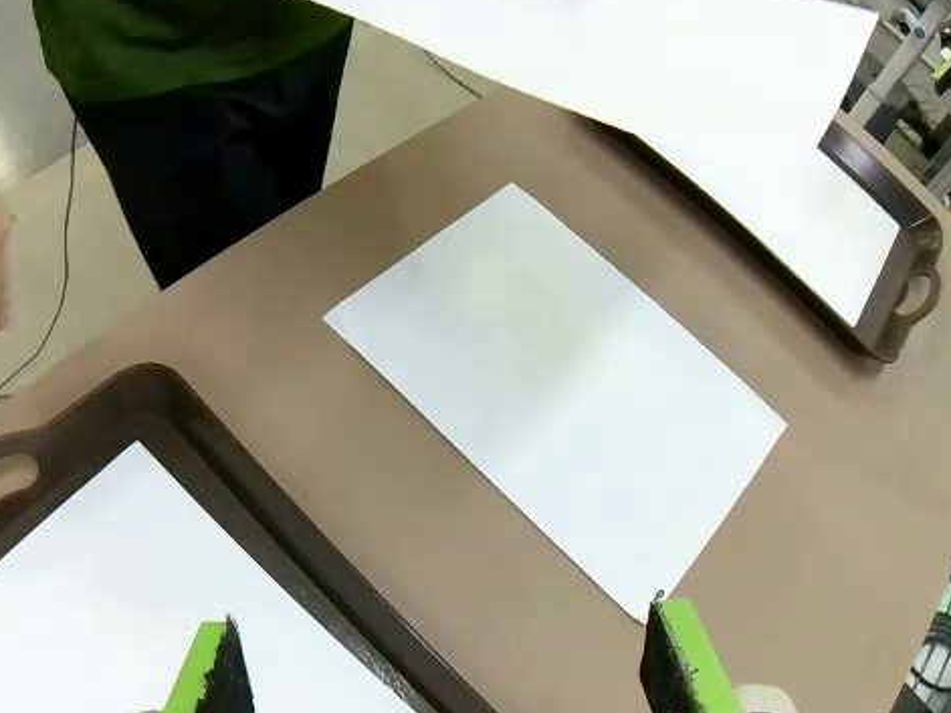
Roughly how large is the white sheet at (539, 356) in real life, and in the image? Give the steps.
Physical size ~ 29.5 cm
Edge pixels: (422, 244), (716, 527)
Size in the image = sqrt((716 - 422)**2 + (527 - 244)**2) = 408 px
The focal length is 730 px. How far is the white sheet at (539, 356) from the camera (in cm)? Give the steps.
Depth = focal length * physical size / size in the image = 730 * 29.5 / 408 = 52.8 cm
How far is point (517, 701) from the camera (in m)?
0.40
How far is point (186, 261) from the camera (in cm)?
80.3
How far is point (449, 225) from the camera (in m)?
0.55
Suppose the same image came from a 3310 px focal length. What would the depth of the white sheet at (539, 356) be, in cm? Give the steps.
Depth = focal length * physical size / size in the image = 3310 * 29.5 / 408 = 239.3 cm
